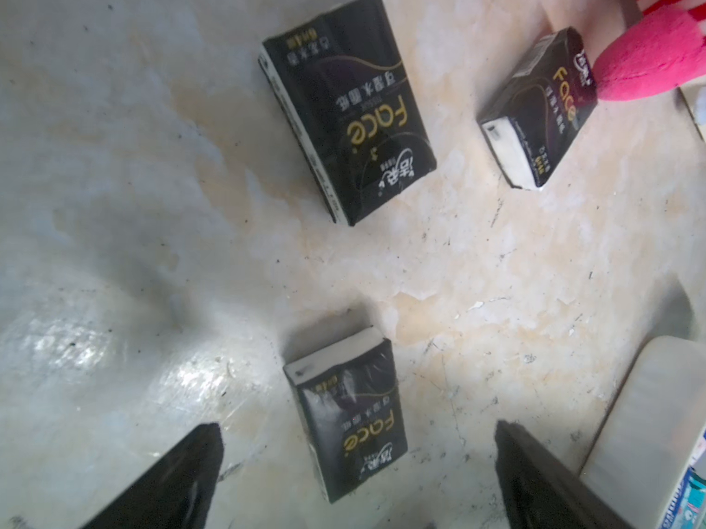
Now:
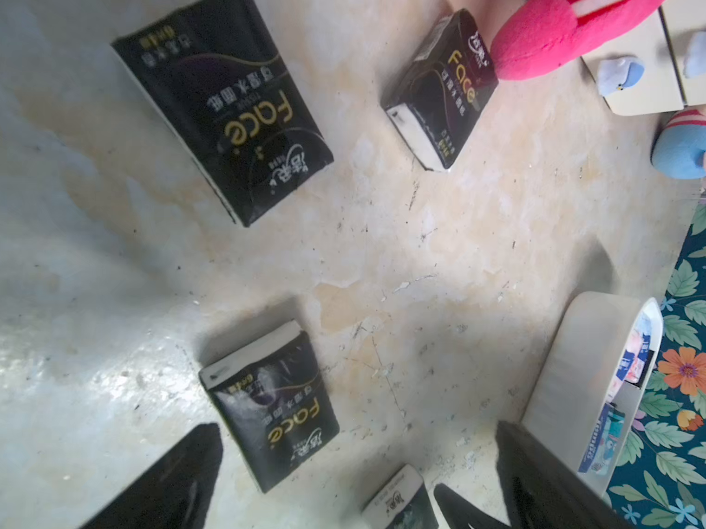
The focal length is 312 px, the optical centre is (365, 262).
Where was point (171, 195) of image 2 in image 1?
[281, 190]
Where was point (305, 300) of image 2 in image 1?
[384, 308]
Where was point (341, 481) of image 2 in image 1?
[395, 505]
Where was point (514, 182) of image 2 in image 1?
[596, 208]
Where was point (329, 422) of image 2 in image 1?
[401, 437]
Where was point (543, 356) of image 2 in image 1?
[611, 401]
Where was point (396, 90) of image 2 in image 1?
[494, 104]
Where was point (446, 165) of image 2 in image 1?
[538, 183]
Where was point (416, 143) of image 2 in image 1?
[508, 159]
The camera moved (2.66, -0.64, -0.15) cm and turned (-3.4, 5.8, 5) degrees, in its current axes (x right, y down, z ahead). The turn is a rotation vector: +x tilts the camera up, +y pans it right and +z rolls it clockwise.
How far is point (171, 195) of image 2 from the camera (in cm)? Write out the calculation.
Match in image 1: (281, 190)
Lens distortion: small
With the camera's turn undone = (281, 190) rotated by (3.4, -5.8, -5) degrees = (237, 177)
Disparity in x = 237 − 171 = 66 px
Pixels from centre = 237 − 365 = -128 px
Depth = (focal length × move right − pixels from centre × move ahead) / disparity = (312 × 2.66 − (-128) × (-0.15)) / 66 = (829.92 − 19.2) / 66 = 810.72 / 66 = 12.3 cm
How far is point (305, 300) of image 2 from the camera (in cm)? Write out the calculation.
Match in image 1: (384, 308)
Lens distortion: small
With the camera's turn undone = (384, 308) rotated by (3.4, -5.8, -5) degrees = (355, 289)
Disparity in x = 355 − 305 = 50 px
Pixels from centre = 355 − 365 = -10 px
Depth = (focal length × move right − pixels from centre × move ahead) / disparity = (312 × 2.66 − (-10) × (-0.15)) / 50 = (829.92 − 1.5) / 50 = 828.42 / 50 = 16.6 cm
